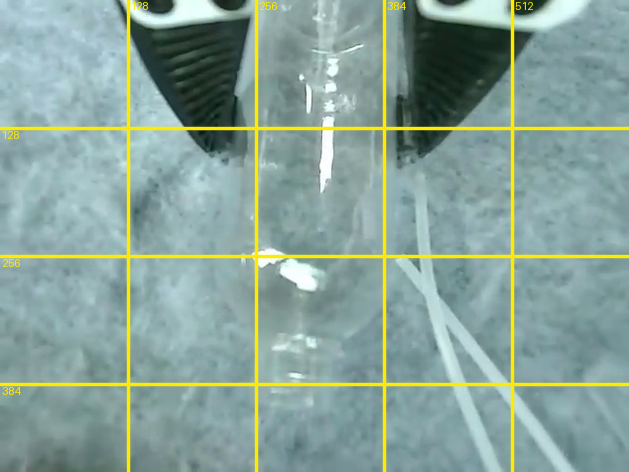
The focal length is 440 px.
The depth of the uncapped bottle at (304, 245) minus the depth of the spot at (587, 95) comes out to -3 cm.
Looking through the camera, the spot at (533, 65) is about 14 cm away.
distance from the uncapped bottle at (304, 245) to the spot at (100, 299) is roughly 6 cm
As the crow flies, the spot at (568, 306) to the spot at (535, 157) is 4 cm.
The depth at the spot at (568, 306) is 12 cm.
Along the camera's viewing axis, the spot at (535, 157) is 13 cm out.
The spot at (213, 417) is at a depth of 11 cm.
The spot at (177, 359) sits 11 cm from the camera.
